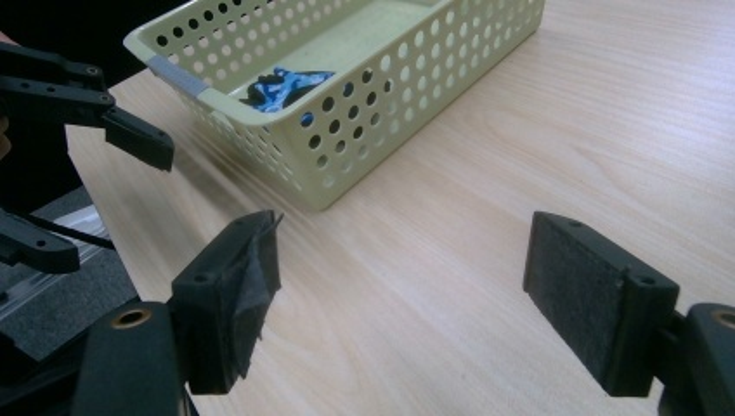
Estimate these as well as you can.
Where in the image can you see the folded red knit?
No folded red knit in view, so I can't say.
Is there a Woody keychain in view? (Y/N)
N
Say the depth of point (279, 193). Measure in cm.
26.9 cm
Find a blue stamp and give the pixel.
This image doesn't seem to have a blue stamp in it.
What's the z-distance of the cloth at (283, 85) from the camera, in cm?
30.9 cm
